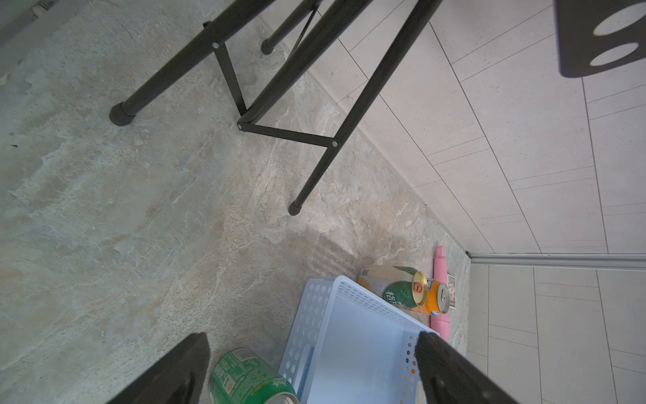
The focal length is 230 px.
Can you tell which is nearer the fingertips, the light-blue basket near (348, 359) or the dark green can near (245, 382)?
A. the light-blue basket B. the dark green can
B
